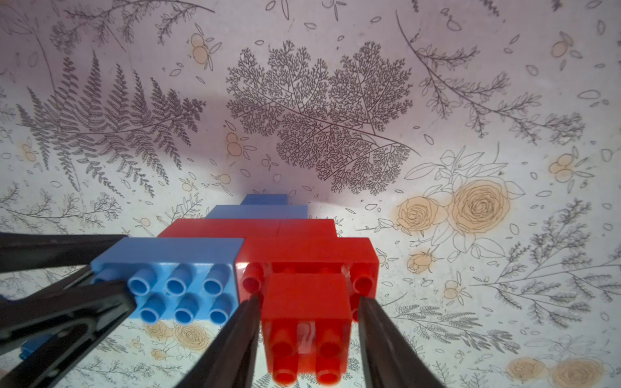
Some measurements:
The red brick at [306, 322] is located 0.7 in from the end effector's fingertips.
